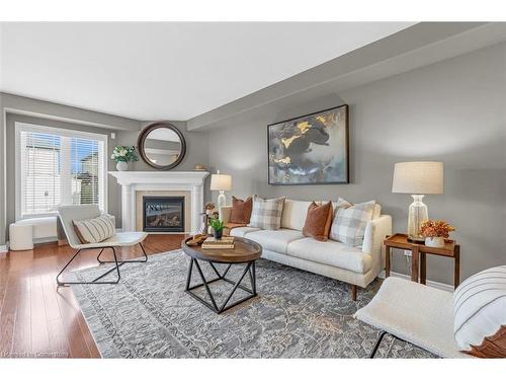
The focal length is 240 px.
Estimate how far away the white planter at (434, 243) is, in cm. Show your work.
Opposite edges: (424, 242), (444, 242)
Real span ≈ 16.6 cm
Span in pixels = 444 − 424 = 20 px
Depth = focal length × real span ÷ span in pixels = 240 × 16.6 ÷ 20 = 199.2 cm
